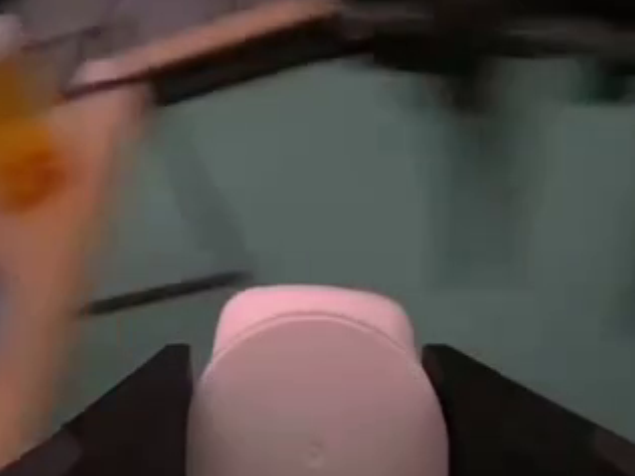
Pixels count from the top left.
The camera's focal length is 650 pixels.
### So how far away from us is the spot at pixel <67, 235> in this picture? Round it. Tell me briefly.
Approximately 23 cm.

### So how far away from us is the spot at pixel <183, 115> in this picture? Round it. Tell me briefly.
Approximately 58 cm.

### So how far away from us is the spot at pixel <119, 33> in this picture? Round it. Tell me briefly.
Approximately 303 cm.

